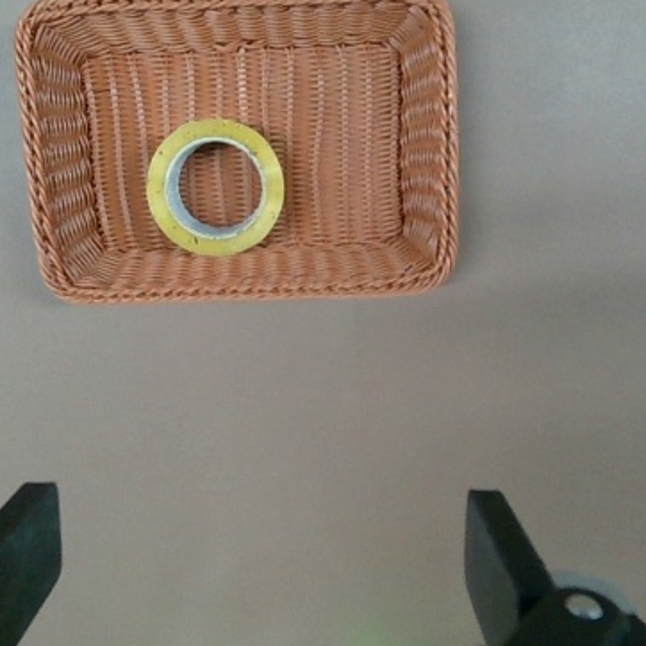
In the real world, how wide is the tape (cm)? about 11.2 centimetres
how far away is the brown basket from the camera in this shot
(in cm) about 59.7 centimetres
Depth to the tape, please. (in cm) about 57.1 centimetres
